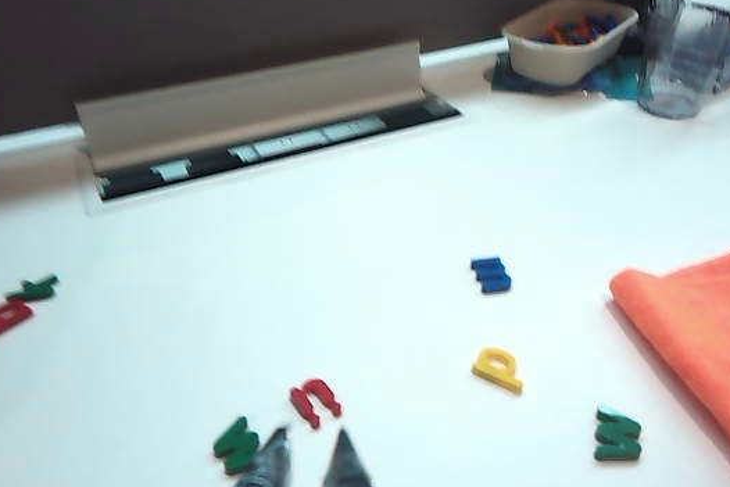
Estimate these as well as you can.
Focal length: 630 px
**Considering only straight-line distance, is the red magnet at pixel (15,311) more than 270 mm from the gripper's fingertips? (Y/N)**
Y.

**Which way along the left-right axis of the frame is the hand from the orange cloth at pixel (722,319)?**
left

